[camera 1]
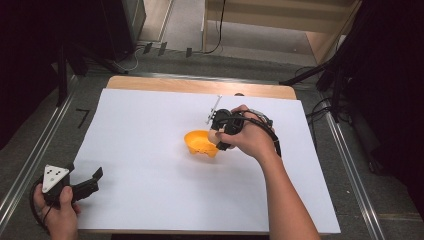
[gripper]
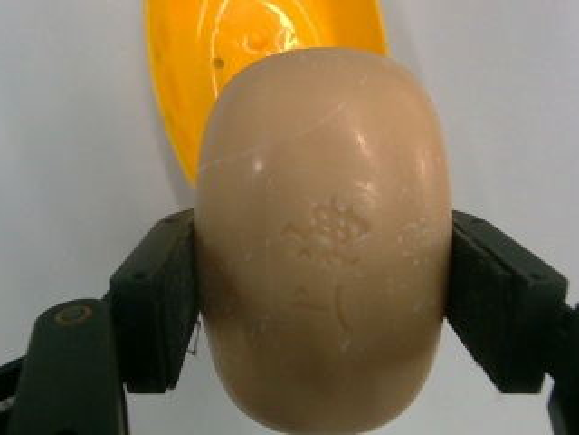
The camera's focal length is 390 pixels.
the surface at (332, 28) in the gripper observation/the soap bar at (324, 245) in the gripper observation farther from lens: the surface at (332, 28) in the gripper observation
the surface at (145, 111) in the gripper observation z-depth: 17.3 cm
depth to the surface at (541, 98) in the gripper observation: 19.0 cm
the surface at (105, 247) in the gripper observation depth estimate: 17.8 cm
